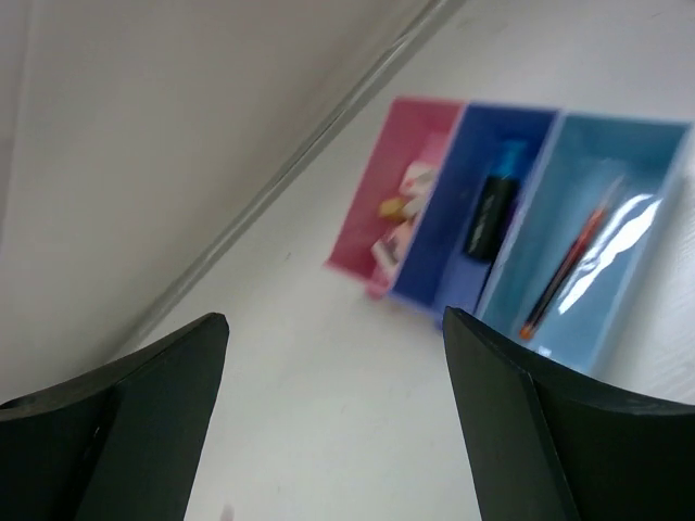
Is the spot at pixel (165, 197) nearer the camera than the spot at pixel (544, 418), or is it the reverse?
the spot at pixel (544, 418)
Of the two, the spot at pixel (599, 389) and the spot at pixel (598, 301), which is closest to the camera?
the spot at pixel (599, 389)
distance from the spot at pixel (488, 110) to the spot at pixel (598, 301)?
16.4 cm
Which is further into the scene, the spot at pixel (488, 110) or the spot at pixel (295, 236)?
the spot at pixel (295, 236)
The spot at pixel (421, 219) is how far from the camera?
33.7 cm
